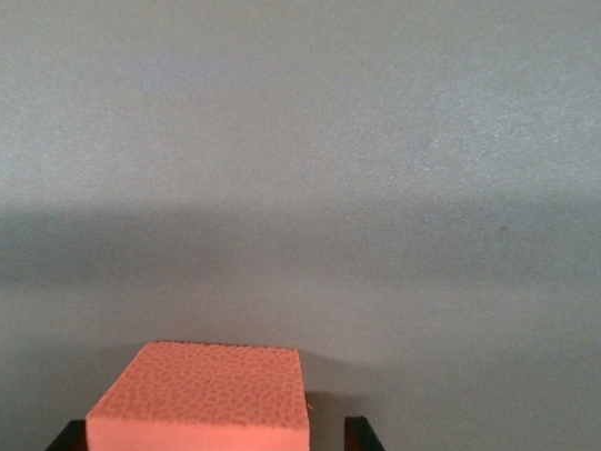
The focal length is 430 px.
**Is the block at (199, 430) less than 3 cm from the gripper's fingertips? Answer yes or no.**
No.

